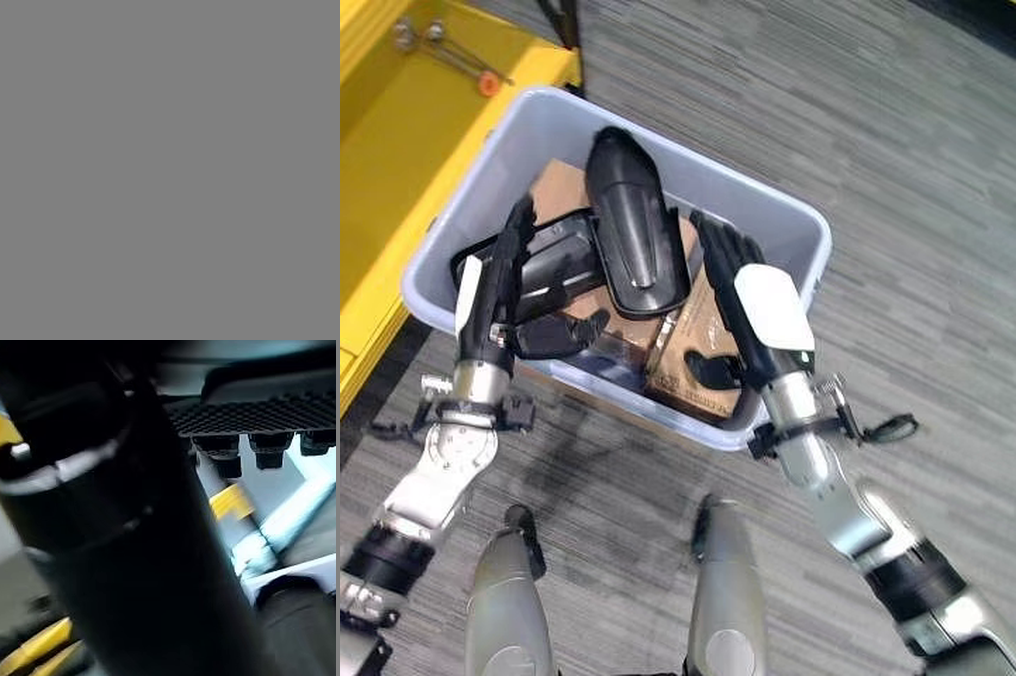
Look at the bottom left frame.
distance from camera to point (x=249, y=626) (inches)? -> Close to 2.9 inches.
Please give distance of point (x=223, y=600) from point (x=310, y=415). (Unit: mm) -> They're about 43 millimeters apart.
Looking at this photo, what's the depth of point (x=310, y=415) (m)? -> Its depth is about 0.076 meters.
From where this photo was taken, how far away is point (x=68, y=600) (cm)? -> 6.5 centimeters or so.
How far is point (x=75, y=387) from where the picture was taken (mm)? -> 57 millimeters from the camera.
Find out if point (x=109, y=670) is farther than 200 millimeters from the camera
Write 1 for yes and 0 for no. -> 0
